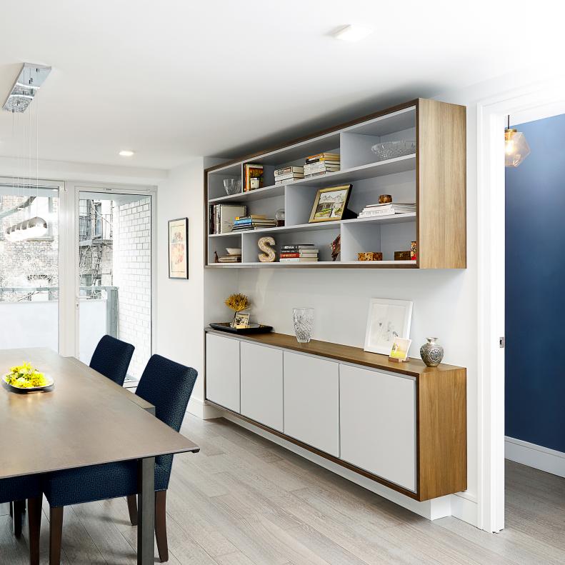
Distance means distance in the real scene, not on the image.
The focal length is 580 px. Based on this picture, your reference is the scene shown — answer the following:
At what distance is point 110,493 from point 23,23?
1.94m

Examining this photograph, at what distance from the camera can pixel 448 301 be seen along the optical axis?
3238 millimetres

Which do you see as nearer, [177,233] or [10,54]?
[10,54]

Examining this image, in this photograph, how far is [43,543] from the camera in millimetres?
2830

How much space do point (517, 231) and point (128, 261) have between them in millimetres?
4054

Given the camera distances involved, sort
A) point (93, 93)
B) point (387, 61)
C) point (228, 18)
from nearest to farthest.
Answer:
1. point (228, 18)
2. point (387, 61)
3. point (93, 93)

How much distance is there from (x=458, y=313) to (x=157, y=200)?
13.3ft

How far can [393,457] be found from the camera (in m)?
3.11

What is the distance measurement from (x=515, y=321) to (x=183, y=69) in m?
2.80

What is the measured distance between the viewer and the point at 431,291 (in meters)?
3.35

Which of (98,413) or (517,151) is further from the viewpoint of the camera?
(517,151)

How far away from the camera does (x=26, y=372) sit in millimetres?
2910

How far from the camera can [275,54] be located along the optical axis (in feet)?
8.81

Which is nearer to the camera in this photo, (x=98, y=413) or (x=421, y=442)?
(x=98, y=413)

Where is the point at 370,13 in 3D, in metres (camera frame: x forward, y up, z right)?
(2.24, 1.04, 0.34)

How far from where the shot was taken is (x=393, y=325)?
11.6ft

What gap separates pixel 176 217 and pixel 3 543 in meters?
3.50

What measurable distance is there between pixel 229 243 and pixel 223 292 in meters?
0.46

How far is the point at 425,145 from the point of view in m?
2.98

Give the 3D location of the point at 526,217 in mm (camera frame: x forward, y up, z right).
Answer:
(4008, 450, 1687)

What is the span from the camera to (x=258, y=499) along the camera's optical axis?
3.40 meters

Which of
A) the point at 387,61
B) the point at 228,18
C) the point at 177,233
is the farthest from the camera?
the point at 177,233

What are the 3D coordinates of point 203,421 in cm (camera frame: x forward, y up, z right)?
(512, -123, -70)
